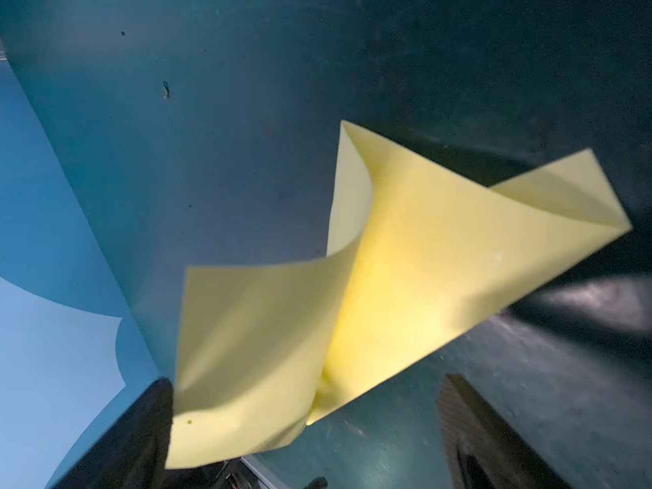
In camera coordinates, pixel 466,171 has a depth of 9.4 cm.
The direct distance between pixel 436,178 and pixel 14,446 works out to 83.6 cm.
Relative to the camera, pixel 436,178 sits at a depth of 9.6 cm.
